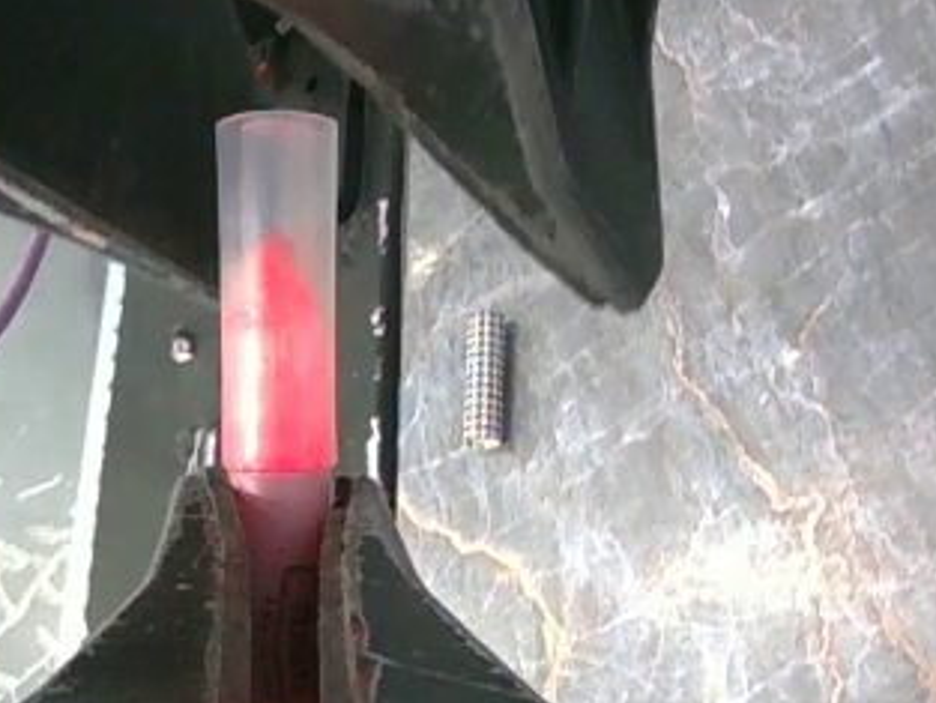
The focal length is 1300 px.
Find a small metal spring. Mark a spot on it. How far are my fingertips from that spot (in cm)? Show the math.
Where the fingertips would meet: pixel (296, 503), depth ≈ 15.0 cm
Small metal spring: pixel (485, 378), depth ≈ 33.0 cm
Ahead = object depth − fingertip depth = 33.0 − 15.0 = 18.0 cm
Right of the fingertips ≈ 4.6 cm
Down from the fingertips ≈ -1.1 cm
Total distance = √(ahead² + right² + down²) = √(18.0² + 4.6² + (-1.1)²) = 18.6 cm
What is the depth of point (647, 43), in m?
0.14
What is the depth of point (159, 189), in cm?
15.0
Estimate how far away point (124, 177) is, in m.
0.14
